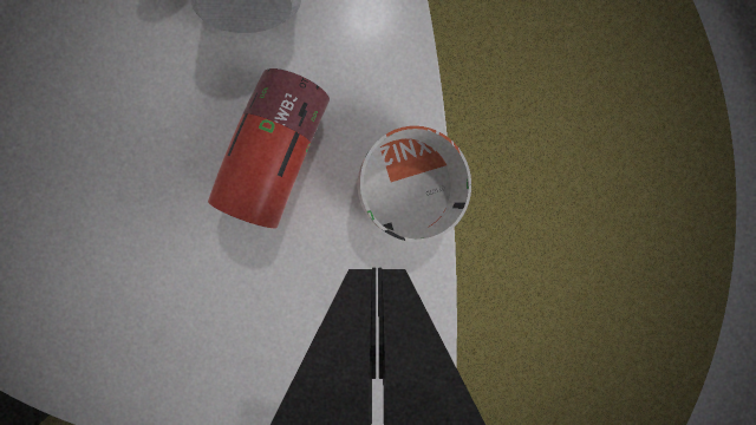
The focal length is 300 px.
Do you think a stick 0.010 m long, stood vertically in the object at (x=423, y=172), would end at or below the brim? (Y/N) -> Y
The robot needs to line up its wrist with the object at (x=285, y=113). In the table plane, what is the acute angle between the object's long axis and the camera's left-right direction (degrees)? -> 69
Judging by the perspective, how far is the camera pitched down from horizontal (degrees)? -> 80
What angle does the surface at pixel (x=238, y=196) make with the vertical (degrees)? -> 89
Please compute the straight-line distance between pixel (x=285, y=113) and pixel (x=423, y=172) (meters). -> 0.071
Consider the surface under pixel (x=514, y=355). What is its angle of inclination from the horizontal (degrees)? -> 0
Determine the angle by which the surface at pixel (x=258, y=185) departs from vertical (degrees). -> 70
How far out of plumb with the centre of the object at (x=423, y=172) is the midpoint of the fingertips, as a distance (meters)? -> 0.042
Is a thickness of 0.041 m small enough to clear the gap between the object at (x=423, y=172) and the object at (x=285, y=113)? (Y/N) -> N
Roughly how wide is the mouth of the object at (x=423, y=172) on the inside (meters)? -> 0.047
